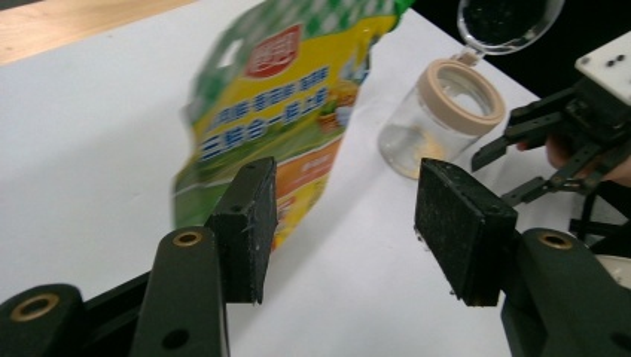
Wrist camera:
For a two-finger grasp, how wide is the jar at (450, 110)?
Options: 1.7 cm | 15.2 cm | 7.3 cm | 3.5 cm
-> 7.3 cm
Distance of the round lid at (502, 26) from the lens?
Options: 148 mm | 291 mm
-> 291 mm
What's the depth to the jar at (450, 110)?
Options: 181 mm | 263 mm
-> 263 mm
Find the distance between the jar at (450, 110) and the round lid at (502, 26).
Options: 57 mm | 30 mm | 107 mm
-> 107 mm
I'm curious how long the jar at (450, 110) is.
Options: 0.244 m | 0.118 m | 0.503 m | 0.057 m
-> 0.118 m
